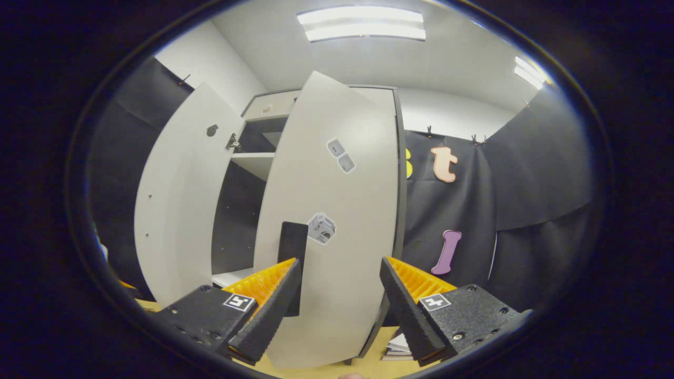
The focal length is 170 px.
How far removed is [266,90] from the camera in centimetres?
162.0

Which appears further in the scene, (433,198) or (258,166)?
(433,198)

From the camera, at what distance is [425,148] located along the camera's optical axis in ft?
3.111

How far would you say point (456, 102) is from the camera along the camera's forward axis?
1.107 metres

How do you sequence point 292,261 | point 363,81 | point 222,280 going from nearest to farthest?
point 292,261 < point 222,280 < point 363,81

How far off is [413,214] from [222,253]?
867mm

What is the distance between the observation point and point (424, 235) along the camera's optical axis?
2.484ft

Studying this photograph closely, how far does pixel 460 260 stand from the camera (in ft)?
2.157

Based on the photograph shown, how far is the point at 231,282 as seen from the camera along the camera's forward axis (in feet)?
1.235

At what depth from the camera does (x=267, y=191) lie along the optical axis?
0.236 m

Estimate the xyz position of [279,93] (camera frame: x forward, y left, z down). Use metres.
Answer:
(0.470, 0.211, -0.402)

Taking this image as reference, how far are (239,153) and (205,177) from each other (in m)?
0.136

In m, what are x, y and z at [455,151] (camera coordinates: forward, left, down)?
(0.884, -0.774, -0.318)

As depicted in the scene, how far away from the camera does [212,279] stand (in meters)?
0.344

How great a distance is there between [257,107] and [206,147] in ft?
0.824

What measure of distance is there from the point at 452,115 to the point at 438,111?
131mm

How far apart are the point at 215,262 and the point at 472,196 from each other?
1.247 meters

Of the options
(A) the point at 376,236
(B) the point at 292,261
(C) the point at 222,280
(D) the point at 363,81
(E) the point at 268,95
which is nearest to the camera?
(B) the point at 292,261

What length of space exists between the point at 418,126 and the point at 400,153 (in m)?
0.922

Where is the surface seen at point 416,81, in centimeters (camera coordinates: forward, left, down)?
(127.9, -83.7, -137.1)

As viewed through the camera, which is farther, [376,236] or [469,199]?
[469,199]

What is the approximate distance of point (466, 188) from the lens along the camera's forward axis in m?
0.774
